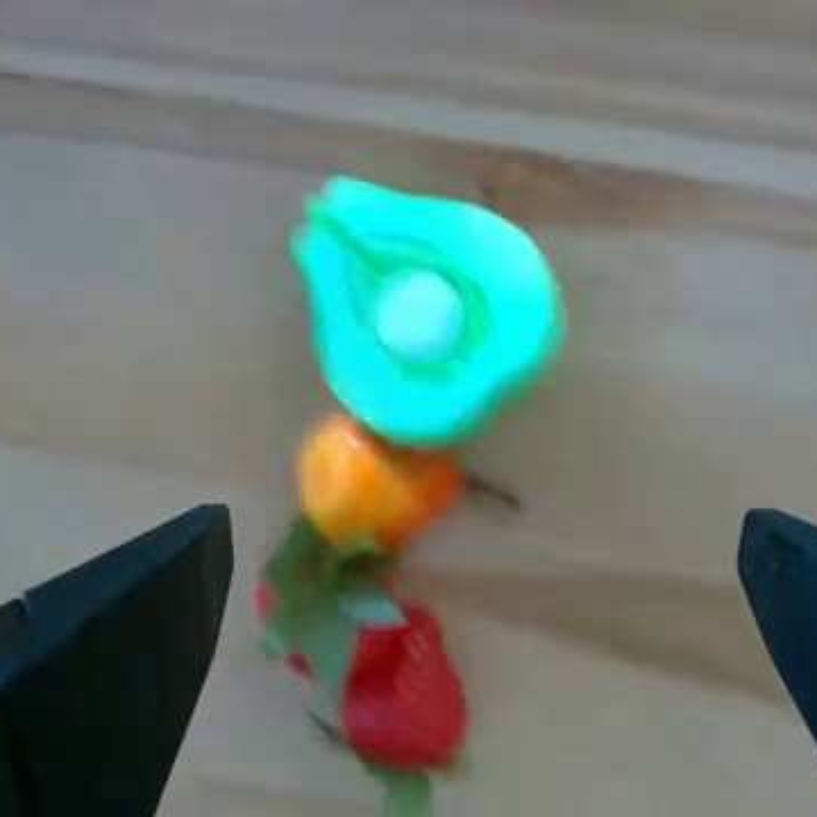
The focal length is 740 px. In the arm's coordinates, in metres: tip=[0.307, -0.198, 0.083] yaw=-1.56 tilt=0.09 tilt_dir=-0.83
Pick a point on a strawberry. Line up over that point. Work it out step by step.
Strawberry: pixel (393, 679)
Where the gripper would land: (453, 451)
Gap right in the image ≈ -0.013 m
Gap up in the image ≈ -0.058 m
Image right, in the arm's axes = (cos(yaw), sin(yaw)) = (cos(-1.56), sin(-1.56)) = (0.011, -1.000)
Image up, in the arm's axes = (-sin(yaw), cos(yaw)) = (1.000, 0.011)
Move = gap right · image right + gap up · image up = -0.013 · (0.011, -1.000) + (-0.058) · (1.000, 0.011) = (-0.058, 0.012) m
New position = tip + move = (0.307, -0.198) + (-0.058, 0.012) = (0.249, -0.186) m
Length of the move = √((-0.058)² + 0.012²) = 0.059 m
Lined up to begin with (within 0.02 m)? 0.059 ≥ 0.02, so no
